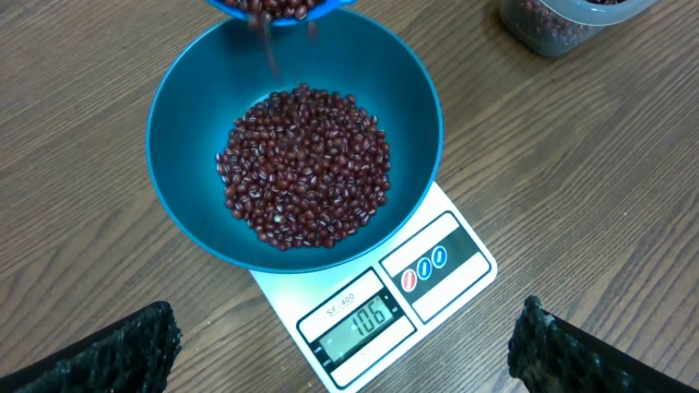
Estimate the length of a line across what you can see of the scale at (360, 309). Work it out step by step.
Real span ~ 15.3 cm
Edges: (293, 339), (466, 223)
Span in pixels = sqrt((466 - 293)**2 + (339 - 223)**2) = 208 px
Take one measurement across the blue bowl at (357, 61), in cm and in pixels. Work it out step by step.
Real span ~ 16.6 cm
Edges: (146, 157), (442, 129)
Span in pixels = sqrt((442 - 146)**2 + (157 - 129)**2) = 297 px
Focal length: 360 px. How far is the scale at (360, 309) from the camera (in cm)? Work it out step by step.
Depth = focal length * real span / span in pixels = 360 * 15.3 / 208 = 26.5 cm
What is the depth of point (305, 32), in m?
0.239
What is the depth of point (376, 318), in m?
0.253
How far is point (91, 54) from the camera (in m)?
0.335
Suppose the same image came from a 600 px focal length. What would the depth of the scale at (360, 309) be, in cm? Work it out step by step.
Depth = focal length * real span / span in pixels = 600 * 15.3 / 208 = 44.1 cm
